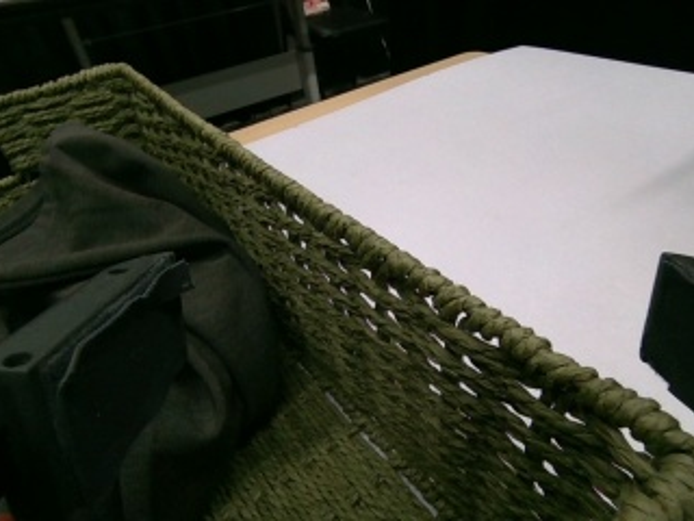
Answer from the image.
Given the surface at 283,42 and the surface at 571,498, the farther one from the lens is the surface at 283,42.
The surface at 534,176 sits 38.0 centimetres from the camera.
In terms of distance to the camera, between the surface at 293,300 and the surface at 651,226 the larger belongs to the surface at 651,226.
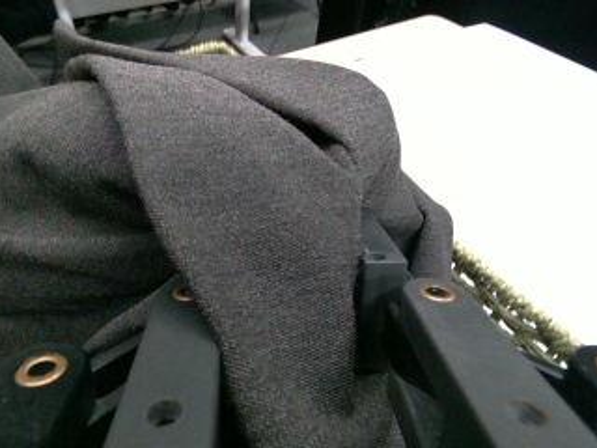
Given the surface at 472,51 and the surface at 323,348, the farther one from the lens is the surface at 472,51.
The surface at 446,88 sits 54.4 centimetres from the camera.
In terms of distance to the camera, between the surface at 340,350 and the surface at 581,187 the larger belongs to the surface at 581,187.
